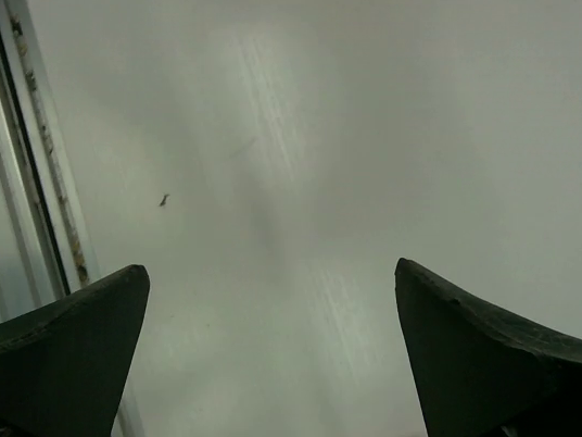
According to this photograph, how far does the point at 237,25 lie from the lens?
0.38 meters

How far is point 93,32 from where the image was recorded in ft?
1.23

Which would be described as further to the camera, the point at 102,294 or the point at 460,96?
the point at 460,96

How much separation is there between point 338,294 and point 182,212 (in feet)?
0.50

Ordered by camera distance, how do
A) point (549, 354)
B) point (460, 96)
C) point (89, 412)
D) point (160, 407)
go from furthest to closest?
point (460, 96), point (160, 407), point (89, 412), point (549, 354)

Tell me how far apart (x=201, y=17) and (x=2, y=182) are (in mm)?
226

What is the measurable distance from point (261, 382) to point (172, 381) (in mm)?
76

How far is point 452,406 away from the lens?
100 mm

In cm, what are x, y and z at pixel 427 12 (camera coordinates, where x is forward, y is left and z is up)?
(39.4, -12.6, 19.0)

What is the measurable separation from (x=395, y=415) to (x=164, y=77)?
36.0 cm

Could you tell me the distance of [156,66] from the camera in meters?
0.38

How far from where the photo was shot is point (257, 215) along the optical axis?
37.6cm

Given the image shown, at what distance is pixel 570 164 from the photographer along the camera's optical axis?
1.298ft

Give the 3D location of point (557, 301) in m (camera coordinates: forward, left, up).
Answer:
(0.388, -0.241, -0.075)

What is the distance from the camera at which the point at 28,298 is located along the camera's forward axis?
1.188 ft

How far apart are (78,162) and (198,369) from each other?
0.21m

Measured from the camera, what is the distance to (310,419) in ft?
1.21

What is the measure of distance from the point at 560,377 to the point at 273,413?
1.132 feet

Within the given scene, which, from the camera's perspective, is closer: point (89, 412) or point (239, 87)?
point (89, 412)

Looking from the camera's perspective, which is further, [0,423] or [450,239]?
[450,239]

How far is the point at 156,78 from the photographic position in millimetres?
377

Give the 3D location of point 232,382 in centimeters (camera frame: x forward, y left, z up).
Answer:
(36.8, 5.0, -14.0)

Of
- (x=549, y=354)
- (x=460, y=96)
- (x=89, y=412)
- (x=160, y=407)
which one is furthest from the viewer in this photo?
(x=460, y=96)
